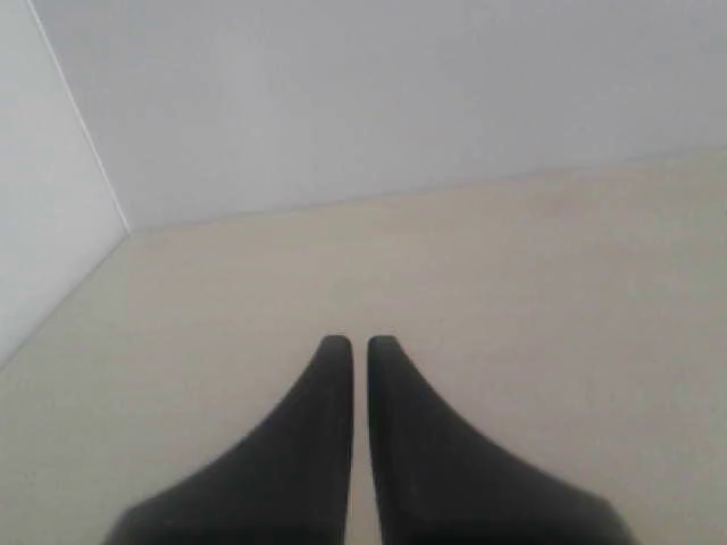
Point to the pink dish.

I can't see the pink dish here.

